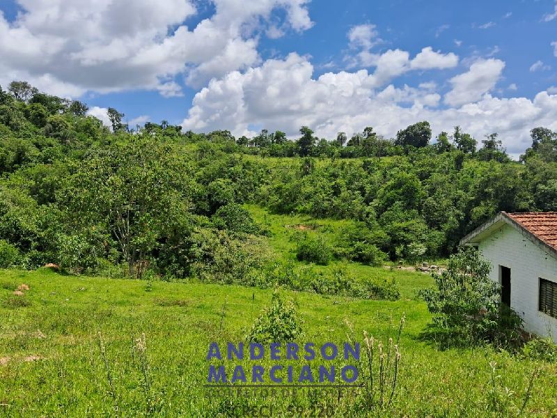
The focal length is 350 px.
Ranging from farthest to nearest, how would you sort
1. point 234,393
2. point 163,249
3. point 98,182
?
point 163,249 > point 98,182 > point 234,393

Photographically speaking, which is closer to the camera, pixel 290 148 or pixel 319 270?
pixel 319 270

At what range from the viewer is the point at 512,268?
10.9 metres

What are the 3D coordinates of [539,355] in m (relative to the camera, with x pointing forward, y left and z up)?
(7.75, -5.81, -3.26)

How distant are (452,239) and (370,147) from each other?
3575 centimetres

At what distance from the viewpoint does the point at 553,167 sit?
132 ft

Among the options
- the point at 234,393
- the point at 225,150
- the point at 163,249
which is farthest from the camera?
the point at 225,150

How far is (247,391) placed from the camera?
520 cm

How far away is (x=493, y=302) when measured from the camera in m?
9.46

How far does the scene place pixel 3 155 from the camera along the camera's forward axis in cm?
4331

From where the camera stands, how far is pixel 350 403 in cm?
471

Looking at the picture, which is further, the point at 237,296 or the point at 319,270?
the point at 319,270

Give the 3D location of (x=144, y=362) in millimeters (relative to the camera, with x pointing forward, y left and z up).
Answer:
(5312, 2042, -2339)

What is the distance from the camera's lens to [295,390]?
17.2 feet

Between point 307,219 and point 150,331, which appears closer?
point 150,331

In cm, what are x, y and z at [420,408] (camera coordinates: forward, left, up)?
(485, -197, -278)

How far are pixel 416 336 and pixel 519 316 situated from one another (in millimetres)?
2926

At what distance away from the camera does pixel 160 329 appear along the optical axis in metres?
9.84

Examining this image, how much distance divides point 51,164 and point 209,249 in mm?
33360

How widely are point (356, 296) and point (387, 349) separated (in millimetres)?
12281

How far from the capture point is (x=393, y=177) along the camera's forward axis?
51188 mm

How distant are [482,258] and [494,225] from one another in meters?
1.46

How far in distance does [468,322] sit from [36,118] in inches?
3050
